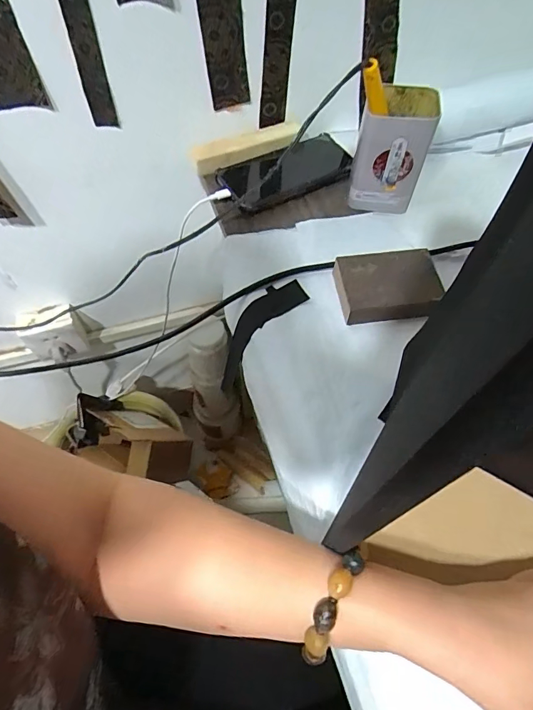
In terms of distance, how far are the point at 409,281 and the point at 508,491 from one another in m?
0.208

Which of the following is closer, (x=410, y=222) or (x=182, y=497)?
(x=182, y=497)

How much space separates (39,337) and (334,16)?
606 millimetres

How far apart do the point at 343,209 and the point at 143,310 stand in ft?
1.361

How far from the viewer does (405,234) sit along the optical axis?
50.0 centimetres

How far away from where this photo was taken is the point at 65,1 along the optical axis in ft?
1.319

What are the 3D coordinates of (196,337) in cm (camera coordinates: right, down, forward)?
(-12.6, -3.2, 78.0)

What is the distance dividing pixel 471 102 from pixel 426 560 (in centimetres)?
53.5

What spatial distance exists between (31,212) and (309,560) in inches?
21.55

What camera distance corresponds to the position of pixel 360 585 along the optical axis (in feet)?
0.816

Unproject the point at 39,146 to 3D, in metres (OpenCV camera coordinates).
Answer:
(-0.263, -0.242, 0.499)

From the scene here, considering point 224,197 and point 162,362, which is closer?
point 224,197

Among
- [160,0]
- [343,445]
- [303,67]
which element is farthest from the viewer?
[303,67]

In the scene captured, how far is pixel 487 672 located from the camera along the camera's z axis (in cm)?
22.6

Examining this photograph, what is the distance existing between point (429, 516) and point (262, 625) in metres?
0.147

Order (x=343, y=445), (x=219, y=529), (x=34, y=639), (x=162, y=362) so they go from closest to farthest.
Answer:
(x=34, y=639) < (x=219, y=529) < (x=343, y=445) < (x=162, y=362)

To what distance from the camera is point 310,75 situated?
0.660 metres

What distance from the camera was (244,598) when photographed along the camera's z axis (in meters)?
0.253

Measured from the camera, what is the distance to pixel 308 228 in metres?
0.506

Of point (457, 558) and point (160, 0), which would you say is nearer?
point (457, 558)

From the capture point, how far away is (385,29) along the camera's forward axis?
495 millimetres

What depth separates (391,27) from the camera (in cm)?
49.4

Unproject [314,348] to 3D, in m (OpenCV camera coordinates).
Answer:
(0.046, -0.006, 0.416)
